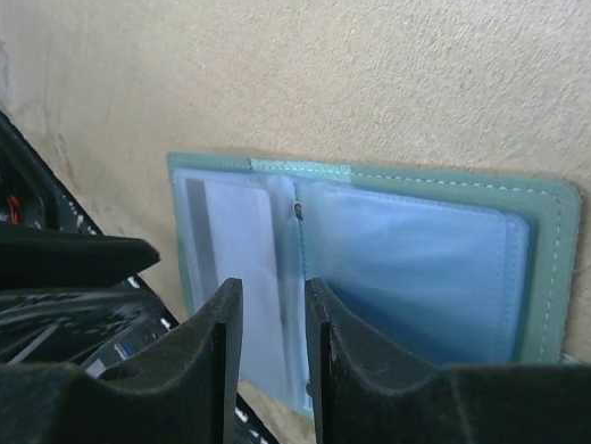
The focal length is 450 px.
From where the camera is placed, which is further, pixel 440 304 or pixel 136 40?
pixel 136 40

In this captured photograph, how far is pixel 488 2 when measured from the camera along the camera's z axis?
99 millimetres

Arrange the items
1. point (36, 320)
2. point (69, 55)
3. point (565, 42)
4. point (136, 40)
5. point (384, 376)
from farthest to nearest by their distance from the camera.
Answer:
1. point (69, 55)
2. point (136, 40)
3. point (36, 320)
4. point (565, 42)
5. point (384, 376)

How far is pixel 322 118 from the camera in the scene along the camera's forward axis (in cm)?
13.9

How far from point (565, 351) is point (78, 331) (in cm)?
15.3

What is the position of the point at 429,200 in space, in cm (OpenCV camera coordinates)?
(3.5, -0.5, 11.9)

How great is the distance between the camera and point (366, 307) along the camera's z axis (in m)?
0.141

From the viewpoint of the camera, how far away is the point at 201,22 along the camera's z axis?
0.547 ft

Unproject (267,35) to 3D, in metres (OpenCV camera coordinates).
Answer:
(-0.009, -0.060, 0.146)

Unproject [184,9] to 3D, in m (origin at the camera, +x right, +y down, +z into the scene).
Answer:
(-0.043, -0.081, 0.172)

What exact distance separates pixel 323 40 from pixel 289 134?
32 millimetres

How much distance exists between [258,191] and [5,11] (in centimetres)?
28.2

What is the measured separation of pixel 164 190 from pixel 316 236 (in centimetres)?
10.0

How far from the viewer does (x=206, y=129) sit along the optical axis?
181 millimetres

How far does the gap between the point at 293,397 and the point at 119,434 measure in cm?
14.7

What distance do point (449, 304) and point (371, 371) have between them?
0.056 m

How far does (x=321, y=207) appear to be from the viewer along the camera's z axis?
0.477 feet

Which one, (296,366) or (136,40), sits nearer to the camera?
(296,366)

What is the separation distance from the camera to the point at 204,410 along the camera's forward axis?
70 mm

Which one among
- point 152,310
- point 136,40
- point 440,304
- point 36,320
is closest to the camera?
point 440,304

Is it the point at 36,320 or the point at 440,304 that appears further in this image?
the point at 36,320

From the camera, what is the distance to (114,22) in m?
0.210

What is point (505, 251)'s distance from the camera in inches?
4.23
